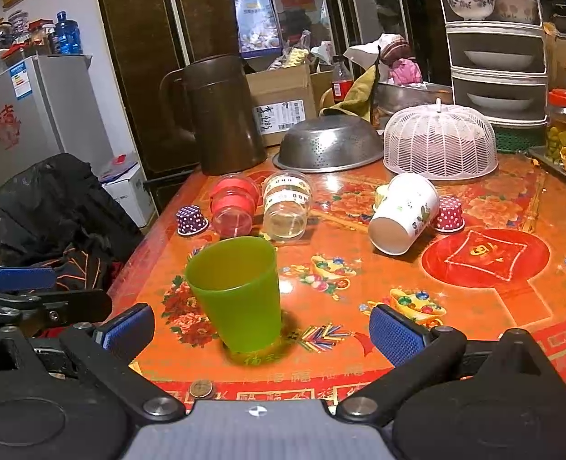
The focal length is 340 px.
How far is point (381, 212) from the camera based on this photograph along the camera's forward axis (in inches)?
14.14

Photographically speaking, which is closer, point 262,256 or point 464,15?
point 262,256

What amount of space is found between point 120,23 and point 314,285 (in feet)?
4.391

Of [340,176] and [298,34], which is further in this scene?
[298,34]

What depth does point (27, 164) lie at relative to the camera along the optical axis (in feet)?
4.028

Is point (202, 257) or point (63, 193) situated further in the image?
point (63, 193)

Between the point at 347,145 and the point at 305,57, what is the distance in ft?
1.086

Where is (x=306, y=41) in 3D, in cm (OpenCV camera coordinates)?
(6.7, -49.7, 79.7)

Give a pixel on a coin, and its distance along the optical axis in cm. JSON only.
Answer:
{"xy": [201, 389], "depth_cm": 25.4}

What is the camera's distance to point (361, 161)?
639 millimetres

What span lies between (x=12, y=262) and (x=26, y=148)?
626 millimetres

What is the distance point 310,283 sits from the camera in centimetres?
36.2

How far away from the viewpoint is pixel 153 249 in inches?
19.38

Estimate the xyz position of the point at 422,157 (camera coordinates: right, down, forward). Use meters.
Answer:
(0.228, -0.118, 0.512)

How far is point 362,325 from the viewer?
0.969 ft

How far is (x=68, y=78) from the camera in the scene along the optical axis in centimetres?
134.2

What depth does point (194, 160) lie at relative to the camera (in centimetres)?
140.5

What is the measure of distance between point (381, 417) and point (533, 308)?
0.302 m
